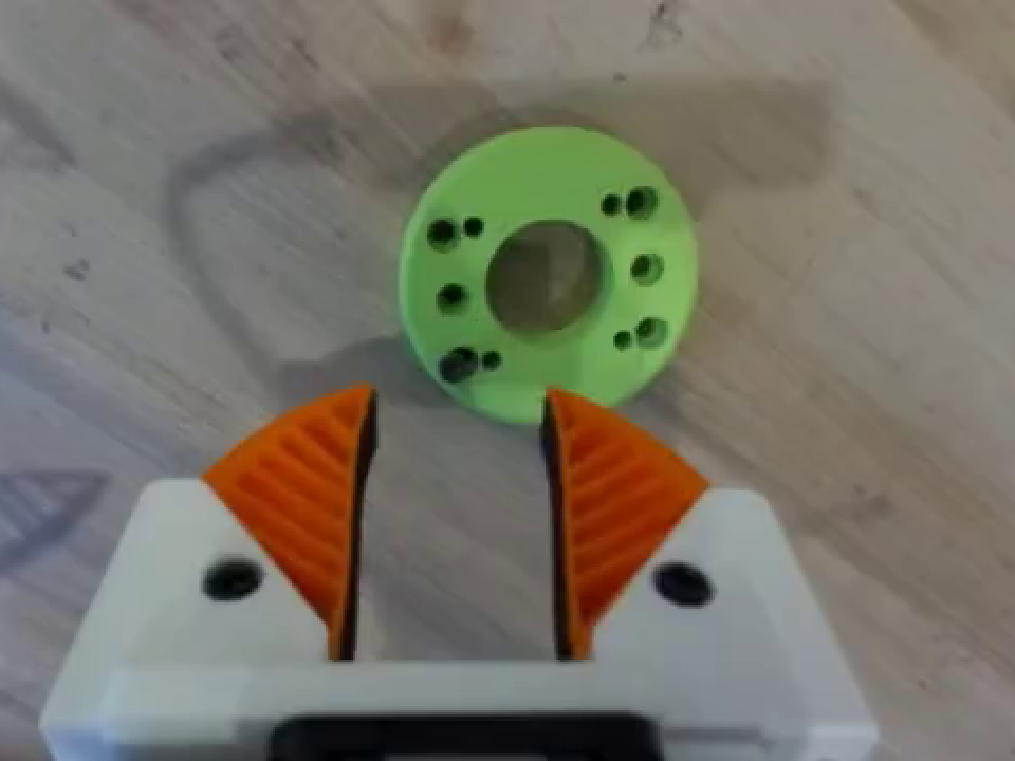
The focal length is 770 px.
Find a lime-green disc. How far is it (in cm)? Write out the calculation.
Location: (546, 172)
Opposite edges: (400, 274), (696, 274)
Size in pixels = 696 - 400 = 296 px
Physical size ≈ 8.6 cm
Depth = focal length × physical size / size in pixels = 770 × 8.6 / 296 = 22.4 cm
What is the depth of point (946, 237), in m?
0.24
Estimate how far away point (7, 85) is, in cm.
22.2
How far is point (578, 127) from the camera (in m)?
0.22
